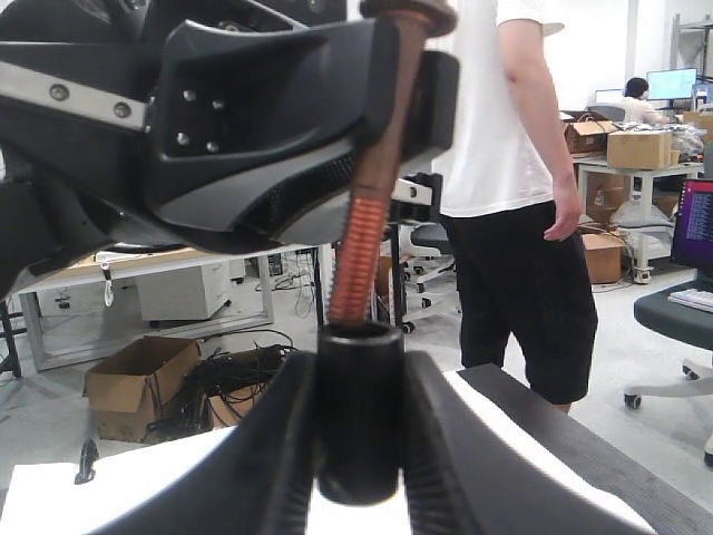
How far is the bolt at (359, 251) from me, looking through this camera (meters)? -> Depth: 0.103 meters.
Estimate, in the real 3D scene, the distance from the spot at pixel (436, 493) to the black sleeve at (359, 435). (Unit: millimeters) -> They're about 26 millimeters apart.
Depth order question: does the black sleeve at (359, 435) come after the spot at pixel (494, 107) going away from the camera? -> No.
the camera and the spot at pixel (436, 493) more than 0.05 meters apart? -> Yes.
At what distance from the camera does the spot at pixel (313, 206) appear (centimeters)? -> I'd say 13.8 centimeters.
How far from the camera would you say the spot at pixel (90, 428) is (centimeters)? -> Roughly 204.9 centimeters.
